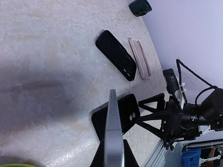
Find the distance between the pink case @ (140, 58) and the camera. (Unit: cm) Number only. 43.5
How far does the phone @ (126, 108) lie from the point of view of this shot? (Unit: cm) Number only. 30.6
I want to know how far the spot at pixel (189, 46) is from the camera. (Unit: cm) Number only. 56.1
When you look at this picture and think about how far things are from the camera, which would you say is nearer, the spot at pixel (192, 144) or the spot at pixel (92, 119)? spot at pixel (92, 119)
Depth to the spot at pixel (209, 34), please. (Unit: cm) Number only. 46.9
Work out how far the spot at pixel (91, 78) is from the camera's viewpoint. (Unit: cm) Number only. 24.9
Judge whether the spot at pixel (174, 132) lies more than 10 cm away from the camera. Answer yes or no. yes
